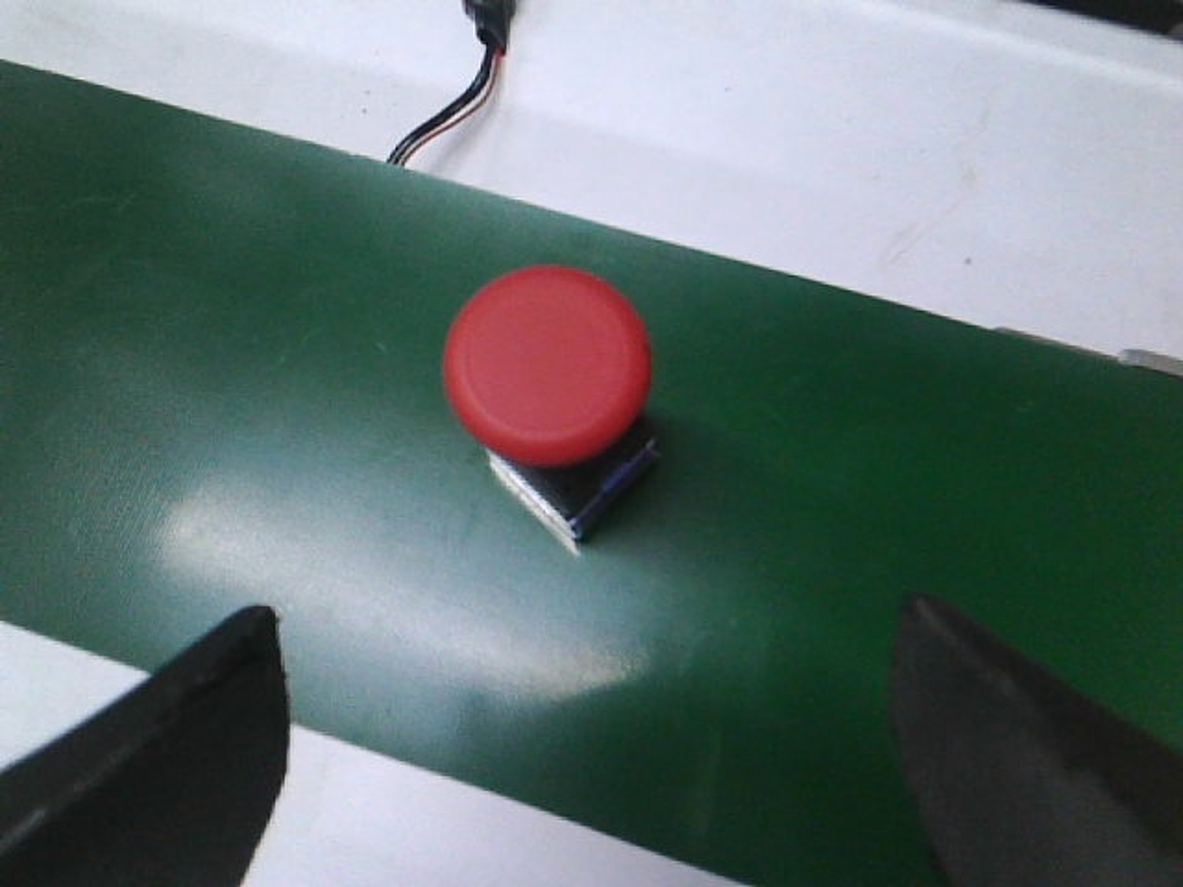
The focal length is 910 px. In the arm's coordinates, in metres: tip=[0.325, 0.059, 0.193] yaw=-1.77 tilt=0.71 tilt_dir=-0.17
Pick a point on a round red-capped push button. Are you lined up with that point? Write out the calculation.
Round red-capped push button: pixel (548, 346)
Going straight down, the gripper lands at: (622, 711)
Error right in the image ≈ -0.010 m
Error up in the image ≈ 0.058 m
Image right, in the arm's axes = (cos(yaw), sin(yaw)) = (cos(-1.77), sin(-1.77)) = (-0.198, -0.980)
Image up, in the arm's axes = (-sin(yaw), cos(yaw)) = (0.980, -0.198)
Move = error right · image right + error up · image up = -0.010 · (-0.198, -0.980) + 0.058 · (0.980, -0.198) = (0.059, -0.002) m
Target = tip + move = (0.325, 0.059) + (0.059, -0.002) = (0.384, 0.057) m
Distance to move = √(0.059² + (-0.002)²) = 0.059 m
Lined up (within 0.02 m)? 0.059 ≥ 0.02, so no
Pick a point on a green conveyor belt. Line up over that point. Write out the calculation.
Green conveyor belt: pixel (231, 433)
Going straight down, the gripper lands at: (622, 711)
Error right in the image ≈ -0.099 m
Error up in the image ≈ 0.071 m
Image right, in the arm's axes = (cos(yaw), sin(yaw)) = (cos(-1.77), sin(-1.77)) = (-0.198, -0.980)
Image up, in the arm's axes = (-sin(yaw), cos(yaw)) = (0.980, -0.198)
Move = error right · image right + error up · image up = -0.099 · (-0.198, -0.980) + 0.071 · (0.980, -0.198) = (0.089, 0.083) m
Target = tip + move = (0.325, 0.059) + (0.089, 0.083) = (0.414, 0.142) m
Distance to move = √(0.089² + 0.083²) = 0.122 m
Lined up before moving (within 0.02 m)? 0.122 ≥ 0.02, so no
